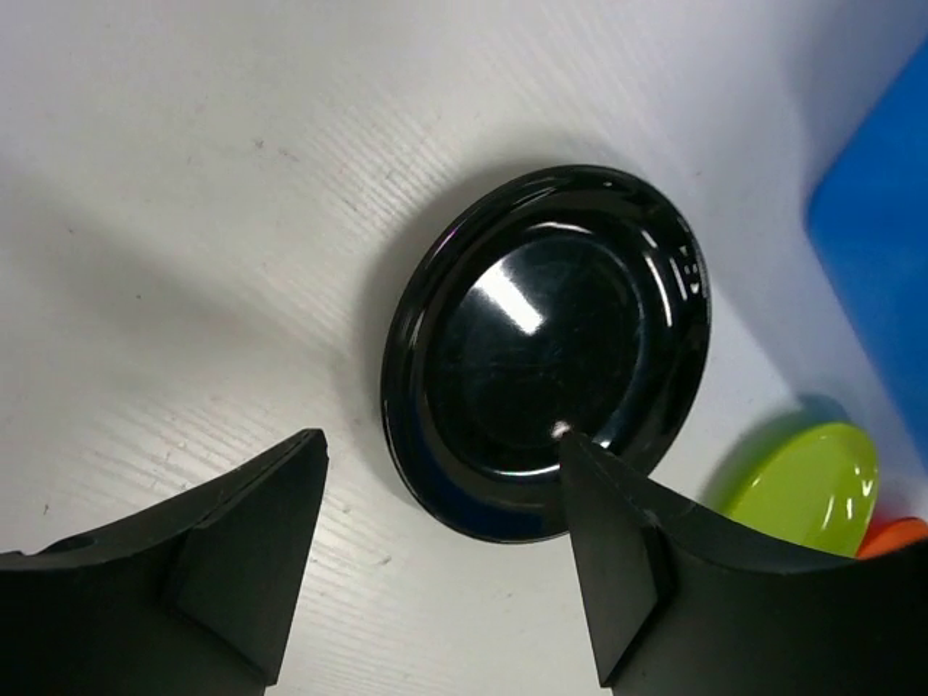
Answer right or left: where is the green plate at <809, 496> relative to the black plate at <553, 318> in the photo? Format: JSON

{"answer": "right"}

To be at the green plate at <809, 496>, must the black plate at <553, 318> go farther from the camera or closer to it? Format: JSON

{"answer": "farther"}

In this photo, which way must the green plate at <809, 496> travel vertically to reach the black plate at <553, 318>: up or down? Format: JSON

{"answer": "up"}

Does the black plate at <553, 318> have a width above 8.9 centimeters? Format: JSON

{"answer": true}

